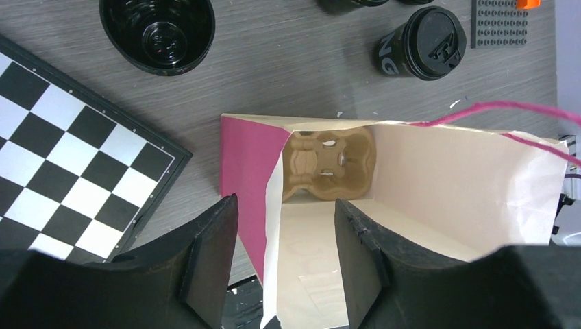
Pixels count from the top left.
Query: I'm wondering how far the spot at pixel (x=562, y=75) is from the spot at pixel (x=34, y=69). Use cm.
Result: 88.4
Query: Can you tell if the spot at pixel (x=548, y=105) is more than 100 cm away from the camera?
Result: No
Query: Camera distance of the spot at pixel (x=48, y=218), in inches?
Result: 12.6
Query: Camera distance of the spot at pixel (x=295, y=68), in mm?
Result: 414
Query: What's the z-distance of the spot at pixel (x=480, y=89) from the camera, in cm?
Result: 54.0
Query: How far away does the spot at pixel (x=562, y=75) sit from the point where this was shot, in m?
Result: 0.608
